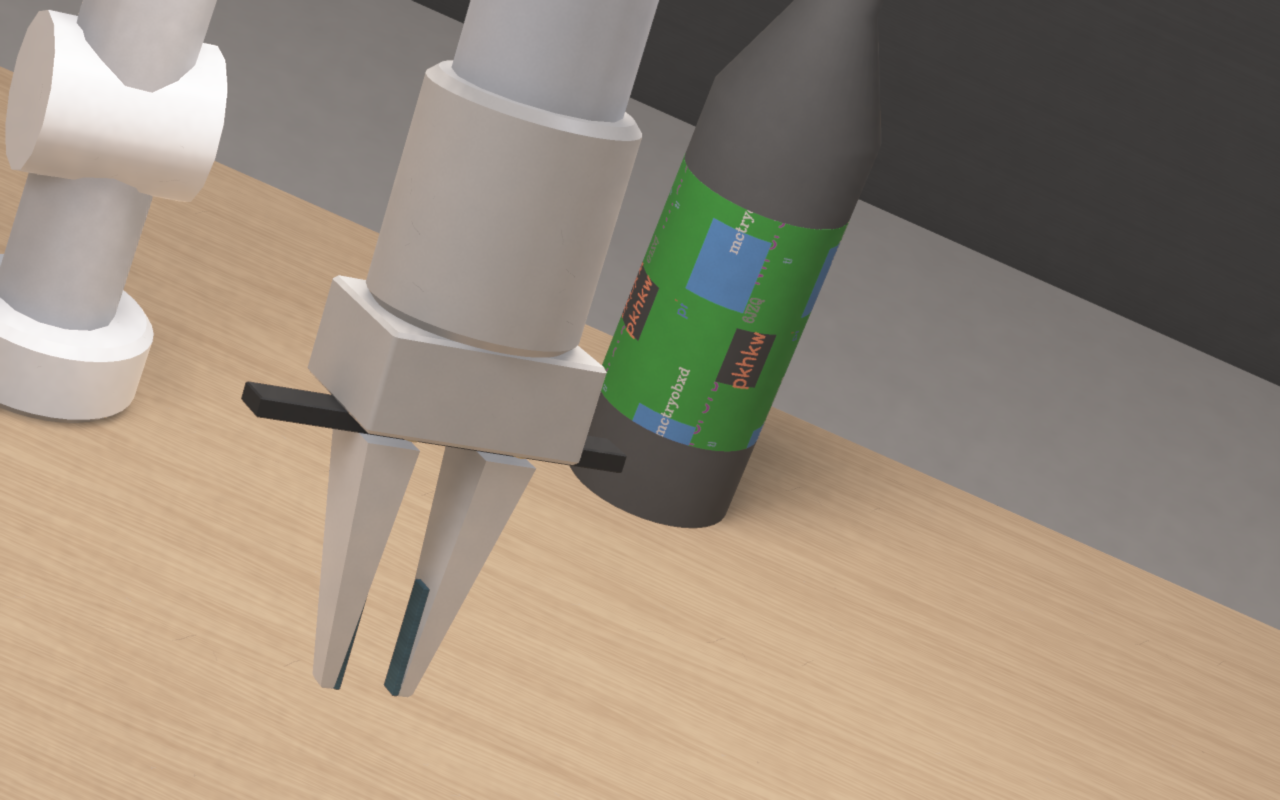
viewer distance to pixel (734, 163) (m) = 1.3
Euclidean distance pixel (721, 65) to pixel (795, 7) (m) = 2.7
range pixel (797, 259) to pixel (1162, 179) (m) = 2.6
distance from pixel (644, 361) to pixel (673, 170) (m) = 2.5
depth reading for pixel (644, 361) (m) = 1.4
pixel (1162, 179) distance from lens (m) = 3.9
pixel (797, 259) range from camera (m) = 1.3
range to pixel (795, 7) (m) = 1.3
